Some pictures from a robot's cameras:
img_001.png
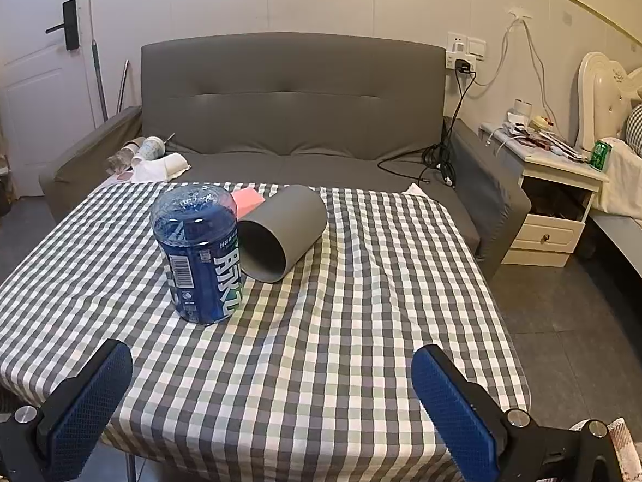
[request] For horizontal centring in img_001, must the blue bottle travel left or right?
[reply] Right.
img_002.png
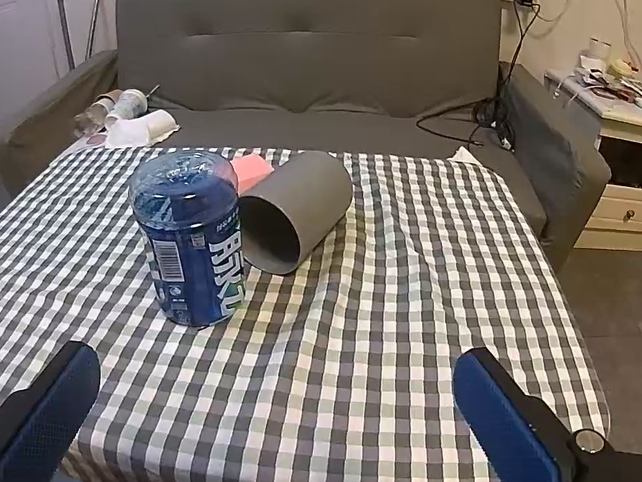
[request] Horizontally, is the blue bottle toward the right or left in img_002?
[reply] Left.
